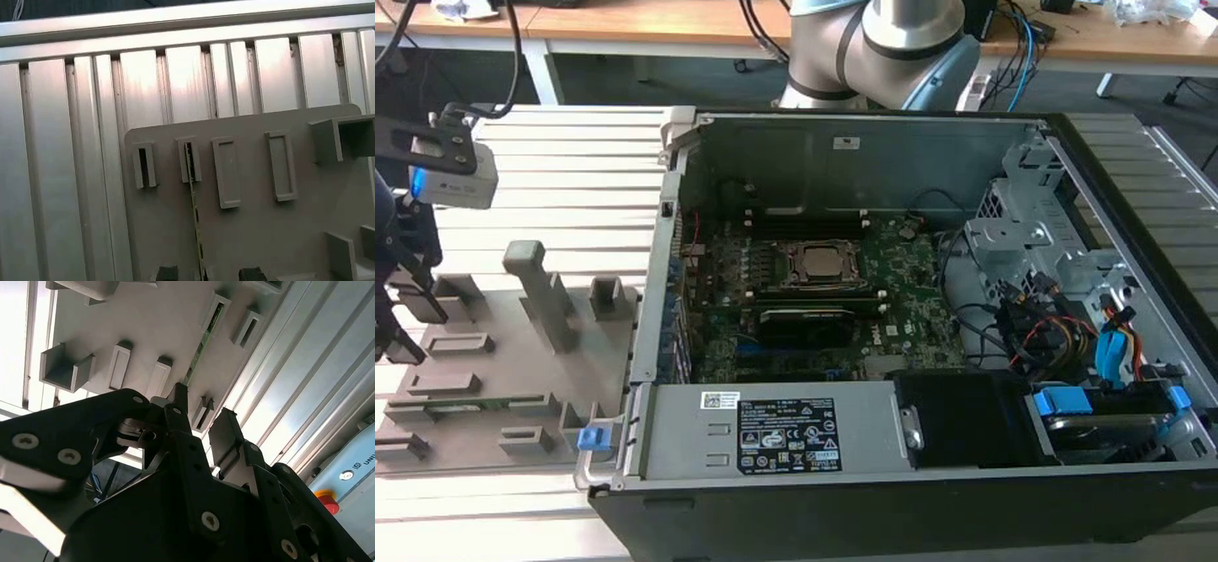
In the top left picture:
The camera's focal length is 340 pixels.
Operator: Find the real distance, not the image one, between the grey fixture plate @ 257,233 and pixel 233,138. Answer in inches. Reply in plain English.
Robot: It's about 3.3 in.
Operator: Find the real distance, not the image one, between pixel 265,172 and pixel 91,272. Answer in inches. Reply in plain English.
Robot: It's about 6.8 in.
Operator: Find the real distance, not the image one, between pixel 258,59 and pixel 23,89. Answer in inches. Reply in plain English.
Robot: It's about 8.3 in.
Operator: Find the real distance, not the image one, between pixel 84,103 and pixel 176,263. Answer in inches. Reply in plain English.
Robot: It's about 6.2 in.
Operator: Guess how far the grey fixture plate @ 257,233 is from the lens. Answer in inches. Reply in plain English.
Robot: Looks like 11.1 in.
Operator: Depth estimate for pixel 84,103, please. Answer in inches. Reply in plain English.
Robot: Approximately 11.5 in.
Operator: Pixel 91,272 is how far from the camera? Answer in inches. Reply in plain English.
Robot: I'd say 11.1 in.
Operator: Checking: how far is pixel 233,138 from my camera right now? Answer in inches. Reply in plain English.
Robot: It's about 10.8 in away.
